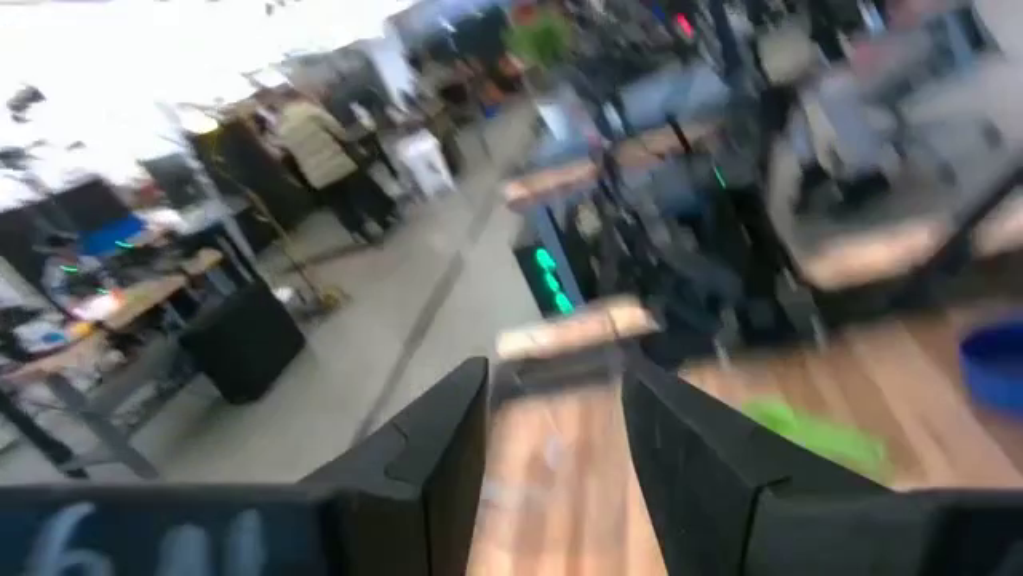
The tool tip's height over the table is 37.4 cm.
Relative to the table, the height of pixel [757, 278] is 10.0 cm.
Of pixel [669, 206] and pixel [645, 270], pixel [645, 270] is lower.
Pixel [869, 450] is 2.5 cm above the table.
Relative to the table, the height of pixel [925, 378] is 0.0 cm.
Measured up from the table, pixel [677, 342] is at 15.1 cm.
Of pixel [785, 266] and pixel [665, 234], pixel [785, 266] is lower.
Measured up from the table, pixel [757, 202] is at 20.2 cm.
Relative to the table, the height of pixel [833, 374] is 0.0 cm.
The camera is 44.0 cm above the table.
